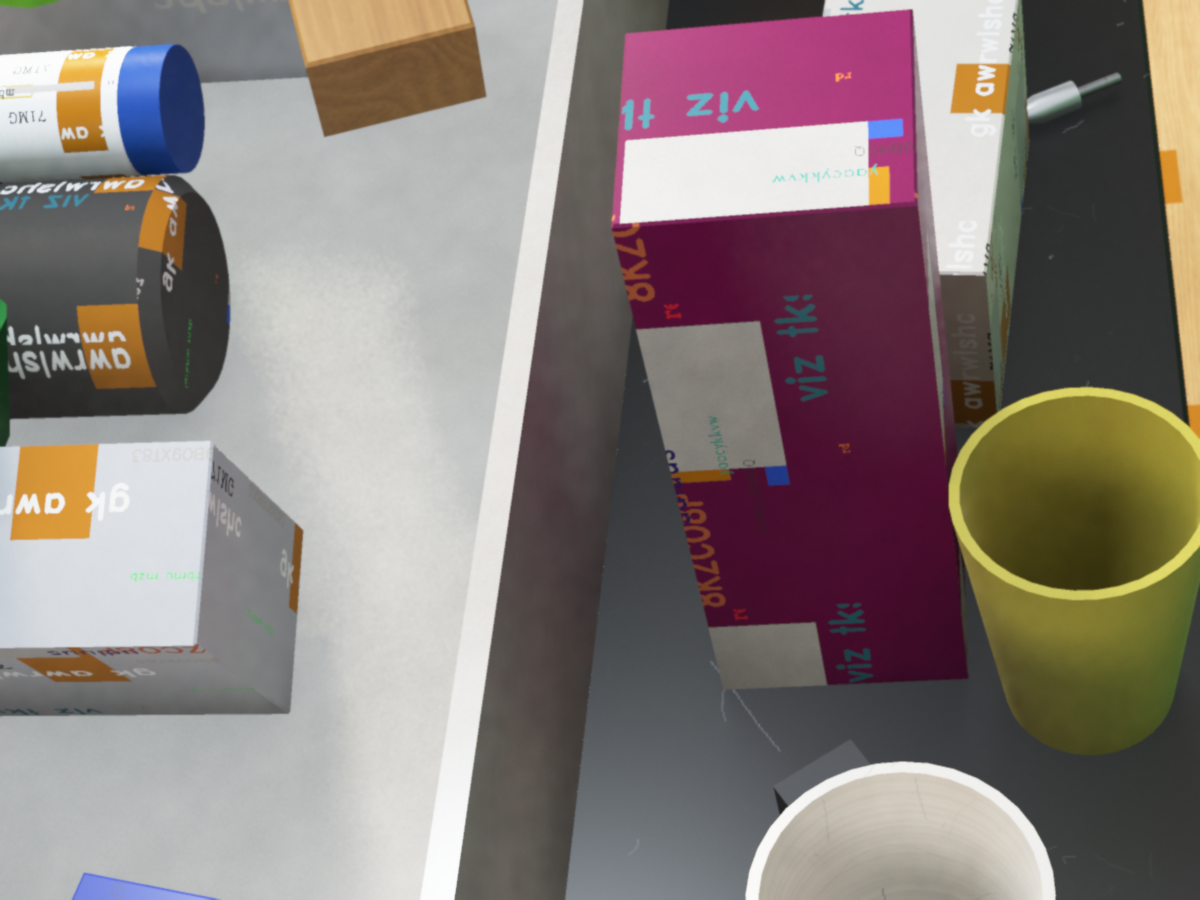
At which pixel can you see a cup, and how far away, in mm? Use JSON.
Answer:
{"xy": [1082, 529], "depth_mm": 780}

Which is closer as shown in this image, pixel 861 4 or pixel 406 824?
pixel 406 824

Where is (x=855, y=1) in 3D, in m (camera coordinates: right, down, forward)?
(0.087, -0.152, 0.885)

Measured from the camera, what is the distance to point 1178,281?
2.082 m

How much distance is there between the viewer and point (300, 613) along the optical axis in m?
0.860

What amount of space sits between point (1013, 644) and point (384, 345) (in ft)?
0.936

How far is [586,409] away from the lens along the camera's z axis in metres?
0.833

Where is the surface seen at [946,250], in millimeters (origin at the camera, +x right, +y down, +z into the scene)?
(108, -62, 809)

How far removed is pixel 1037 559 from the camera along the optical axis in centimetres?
78.6

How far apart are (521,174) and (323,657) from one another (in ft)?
0.711

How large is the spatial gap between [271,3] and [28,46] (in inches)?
4.15

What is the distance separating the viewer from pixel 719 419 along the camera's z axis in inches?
27.90

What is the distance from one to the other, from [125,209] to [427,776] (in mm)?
219

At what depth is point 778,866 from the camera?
676 mm

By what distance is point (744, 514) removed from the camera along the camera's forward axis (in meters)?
0.743

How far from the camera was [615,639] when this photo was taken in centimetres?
83.6

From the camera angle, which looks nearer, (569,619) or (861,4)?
(569,619)

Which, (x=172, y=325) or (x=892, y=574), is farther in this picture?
(x=172, y=325)
